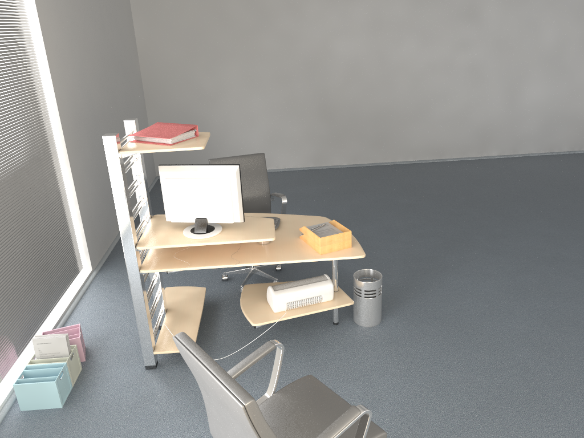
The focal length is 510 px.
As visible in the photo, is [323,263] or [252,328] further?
[323,263]

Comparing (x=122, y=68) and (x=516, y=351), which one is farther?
(x=122, y=68)

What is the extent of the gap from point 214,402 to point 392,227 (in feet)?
12.5

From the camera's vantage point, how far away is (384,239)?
5115 millimetres

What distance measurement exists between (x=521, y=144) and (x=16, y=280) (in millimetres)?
7048

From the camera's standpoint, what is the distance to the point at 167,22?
6801 millimetres

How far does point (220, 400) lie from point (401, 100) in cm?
636

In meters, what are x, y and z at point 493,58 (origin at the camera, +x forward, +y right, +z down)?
(7.23, 2.87, -2.29)

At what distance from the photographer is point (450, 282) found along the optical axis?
4253mm

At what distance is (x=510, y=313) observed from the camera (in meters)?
3.76

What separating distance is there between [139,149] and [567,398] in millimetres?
2833

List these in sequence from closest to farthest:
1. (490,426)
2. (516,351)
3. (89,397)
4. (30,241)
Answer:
(490,426)
(89,397)
(516,351)
(30,241)

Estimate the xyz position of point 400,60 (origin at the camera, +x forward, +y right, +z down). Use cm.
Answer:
(716, 154, -224)

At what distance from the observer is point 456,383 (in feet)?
10.1

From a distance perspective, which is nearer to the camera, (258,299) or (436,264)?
(258,299)

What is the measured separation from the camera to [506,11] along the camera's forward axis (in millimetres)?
7002

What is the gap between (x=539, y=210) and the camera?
18.6ft

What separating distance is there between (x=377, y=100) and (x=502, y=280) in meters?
3.87

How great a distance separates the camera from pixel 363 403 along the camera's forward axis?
297 centimetres

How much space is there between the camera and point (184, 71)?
23.1 feet

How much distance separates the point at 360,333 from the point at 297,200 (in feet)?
9.69

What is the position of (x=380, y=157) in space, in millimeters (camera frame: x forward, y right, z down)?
(7661, 1335, -929)

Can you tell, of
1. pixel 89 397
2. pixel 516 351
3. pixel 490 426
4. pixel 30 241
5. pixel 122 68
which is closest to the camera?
pixel 490 426
